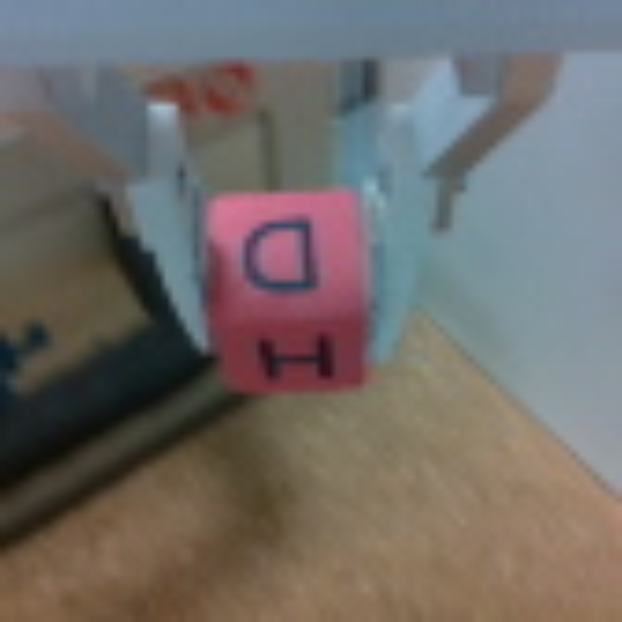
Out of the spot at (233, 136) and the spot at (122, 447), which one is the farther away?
the spot at (122, 447)

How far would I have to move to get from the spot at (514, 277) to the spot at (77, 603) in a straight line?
28.3cm

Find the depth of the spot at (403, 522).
42.6cm

